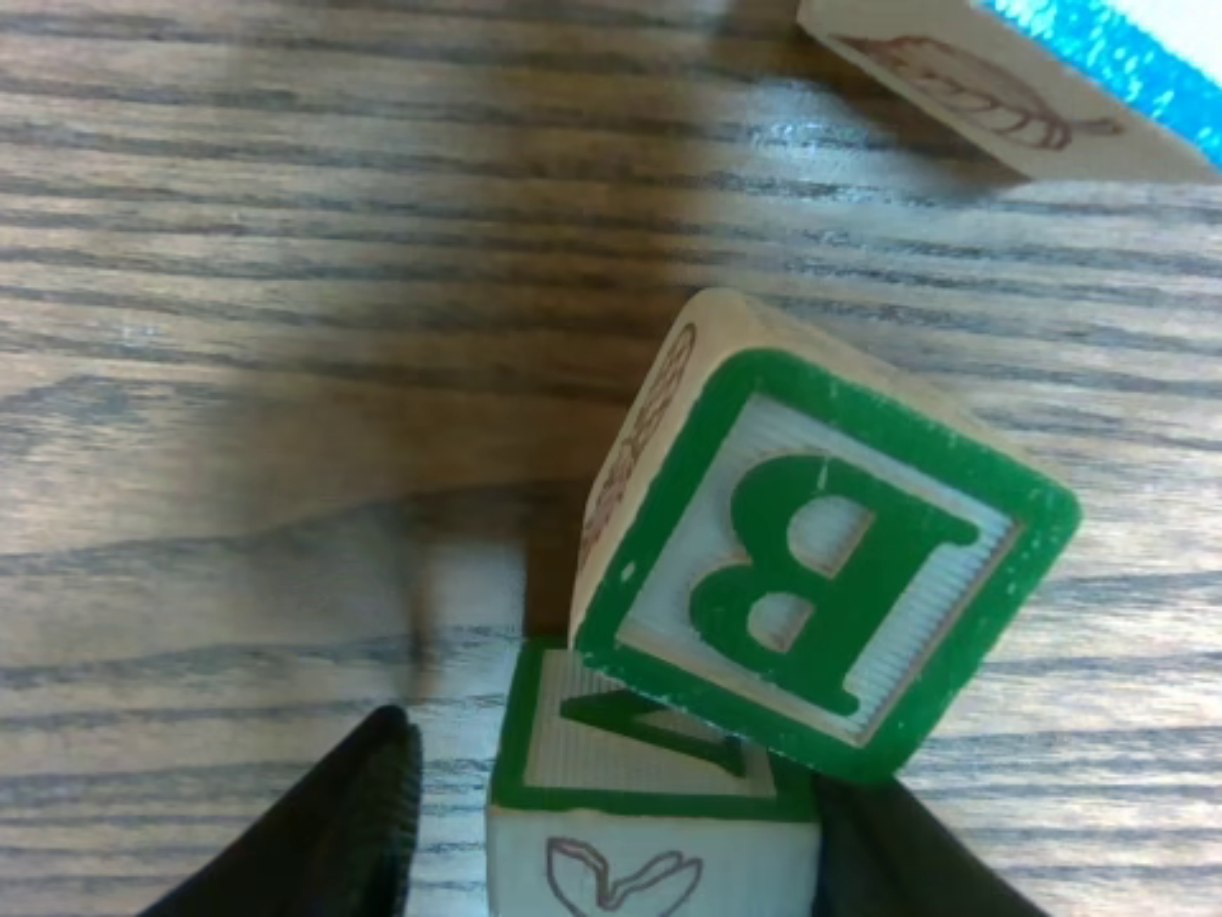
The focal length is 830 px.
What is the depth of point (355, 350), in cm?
9.0
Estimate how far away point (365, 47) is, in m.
0.080
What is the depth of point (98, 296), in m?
0.090
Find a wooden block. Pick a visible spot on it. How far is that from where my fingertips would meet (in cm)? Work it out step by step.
Where the fingertips would meet: at (578, 753), depth ≈ 9.5 cm
Wooden block: at (653, 824), depth ≈ 7.1 cm
Ahead = object depth - fingertip depth = 7.1 - 9.5 = -2.4 cm
Right of the fingertips ≈ 0.7 cm
Down from the fingertips ≈ -0.2 cm
Distance = √(ahead² + right² + down²) = √((-2.4)² + 0.7² + (-0.2)²) = 2.5 cm
